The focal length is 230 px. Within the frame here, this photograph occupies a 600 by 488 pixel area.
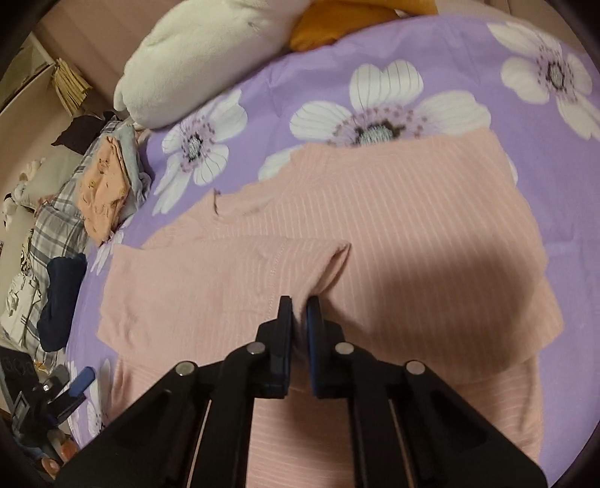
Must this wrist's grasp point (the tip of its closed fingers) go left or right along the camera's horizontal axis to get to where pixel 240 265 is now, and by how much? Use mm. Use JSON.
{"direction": "left", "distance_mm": 45}

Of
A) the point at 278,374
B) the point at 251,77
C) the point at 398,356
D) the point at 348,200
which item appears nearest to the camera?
the point at 278,374

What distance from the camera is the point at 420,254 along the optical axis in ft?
0.368

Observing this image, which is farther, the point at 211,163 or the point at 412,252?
the point at 211,163

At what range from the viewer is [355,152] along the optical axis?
0.587 ft

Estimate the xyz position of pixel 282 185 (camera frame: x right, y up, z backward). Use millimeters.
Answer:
(-16, 52, -196)

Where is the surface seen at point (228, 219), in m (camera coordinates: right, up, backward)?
(-0.066, 0.024, -0.205)

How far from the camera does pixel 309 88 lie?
0.789ft

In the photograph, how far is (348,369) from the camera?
0.072m

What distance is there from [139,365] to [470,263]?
291 mm

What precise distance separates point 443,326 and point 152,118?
52.2cm

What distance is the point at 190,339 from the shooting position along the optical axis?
15.5 cm

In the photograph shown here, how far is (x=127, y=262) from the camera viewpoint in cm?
24.9

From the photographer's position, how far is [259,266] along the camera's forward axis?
6.09 inches

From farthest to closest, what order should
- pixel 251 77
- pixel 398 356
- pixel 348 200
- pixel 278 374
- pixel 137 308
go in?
pixel 251 77 > pixel 137 308 > pixel 348 200 > pixel 398 356 > pixel 278 374

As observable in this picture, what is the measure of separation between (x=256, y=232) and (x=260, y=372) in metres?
0.124

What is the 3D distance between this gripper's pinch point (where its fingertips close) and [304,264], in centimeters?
2.6

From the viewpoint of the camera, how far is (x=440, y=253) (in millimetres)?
105

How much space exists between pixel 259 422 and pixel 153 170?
20.18 inches

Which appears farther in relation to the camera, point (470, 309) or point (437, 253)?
point (437, 253)

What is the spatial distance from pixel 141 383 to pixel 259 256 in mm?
189

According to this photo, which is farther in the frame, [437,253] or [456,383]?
[437,253]

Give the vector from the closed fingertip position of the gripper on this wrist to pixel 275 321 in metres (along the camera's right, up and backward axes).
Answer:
(-0.013, 0.002, 0.028)

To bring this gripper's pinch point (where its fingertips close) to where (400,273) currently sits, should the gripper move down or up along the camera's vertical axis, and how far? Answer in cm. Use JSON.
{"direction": "up", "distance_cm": 2.2}

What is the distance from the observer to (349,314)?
0.117m

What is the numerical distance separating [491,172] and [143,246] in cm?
39.4

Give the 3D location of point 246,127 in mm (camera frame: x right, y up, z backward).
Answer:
(-77, 167, -290)
